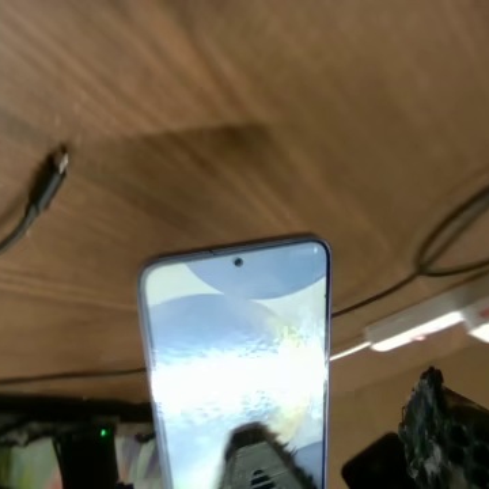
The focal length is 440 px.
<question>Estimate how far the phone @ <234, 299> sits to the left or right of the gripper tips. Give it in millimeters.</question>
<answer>Right 12 millimeters.</answer>
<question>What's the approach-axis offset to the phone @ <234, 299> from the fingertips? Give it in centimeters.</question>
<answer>Roughly 7.0 centimeters.</answer>
